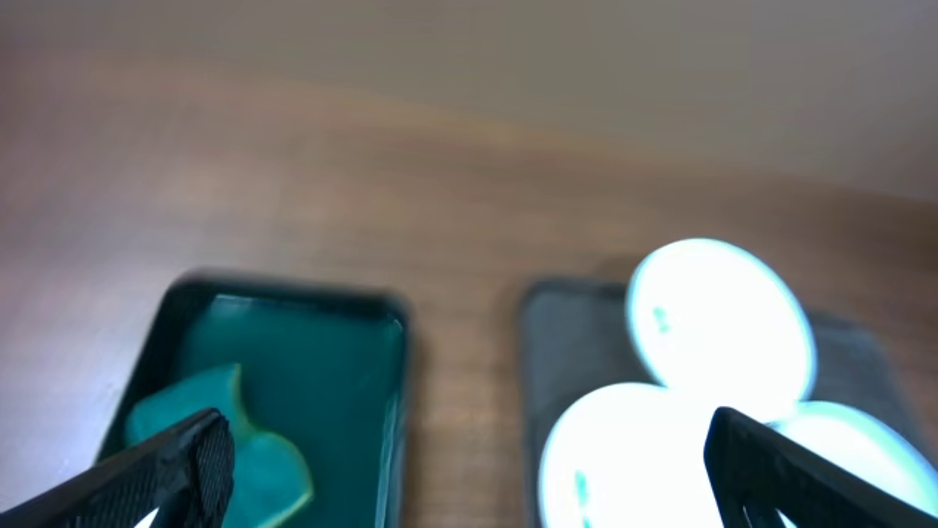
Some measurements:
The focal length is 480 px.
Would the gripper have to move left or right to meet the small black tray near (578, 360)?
That's right.
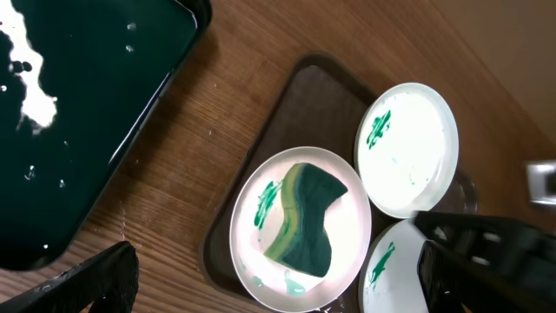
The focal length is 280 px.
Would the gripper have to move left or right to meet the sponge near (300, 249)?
That's right.
